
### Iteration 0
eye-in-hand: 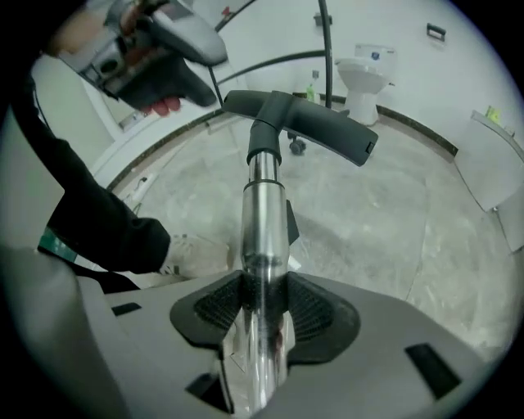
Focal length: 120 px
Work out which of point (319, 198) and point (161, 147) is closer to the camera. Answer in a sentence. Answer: Pretty sure it's point (319, 198).
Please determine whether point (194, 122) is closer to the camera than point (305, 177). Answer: no
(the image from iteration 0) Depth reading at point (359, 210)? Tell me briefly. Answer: Roughly 287 millimeters from the viewpoint.

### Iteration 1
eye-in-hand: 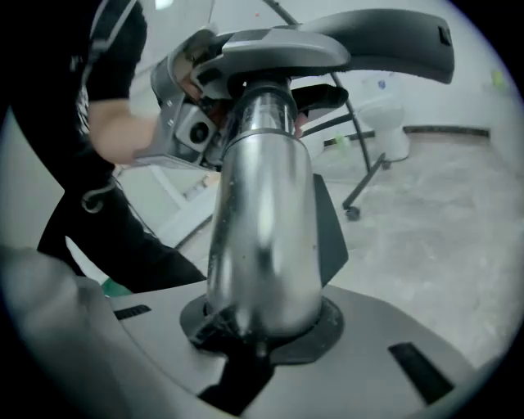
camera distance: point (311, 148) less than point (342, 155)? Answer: no
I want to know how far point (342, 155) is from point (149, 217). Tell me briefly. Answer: Roughly 2699 millimeters in a straight line.
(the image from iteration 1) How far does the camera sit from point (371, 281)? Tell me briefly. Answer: 273 millimeters.
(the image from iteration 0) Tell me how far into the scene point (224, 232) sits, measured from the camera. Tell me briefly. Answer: 326 millimeters or so.
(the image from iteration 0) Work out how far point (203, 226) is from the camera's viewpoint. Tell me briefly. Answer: 351 millimeters.
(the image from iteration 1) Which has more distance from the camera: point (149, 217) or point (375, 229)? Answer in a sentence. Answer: It's point (149, 217).
